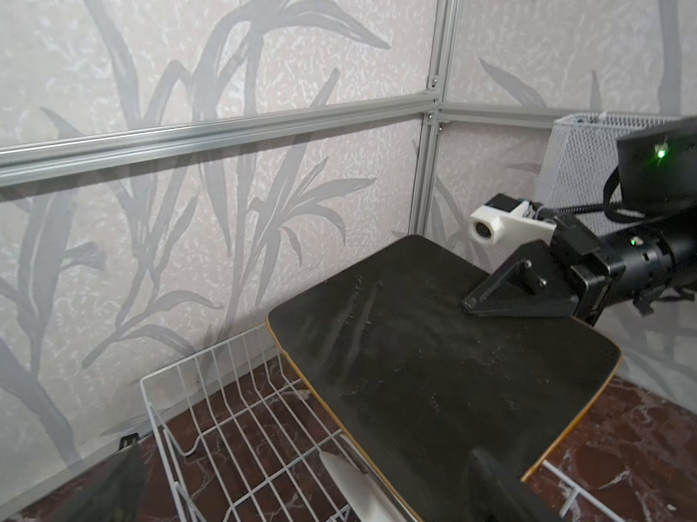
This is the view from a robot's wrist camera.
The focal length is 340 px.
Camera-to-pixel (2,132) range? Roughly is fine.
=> 30 cm.
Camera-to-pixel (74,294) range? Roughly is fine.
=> 39 cm.
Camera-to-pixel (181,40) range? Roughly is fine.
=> 40 cm.
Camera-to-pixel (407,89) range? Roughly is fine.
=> 75 cm.
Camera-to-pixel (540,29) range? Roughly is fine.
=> 65 cm.
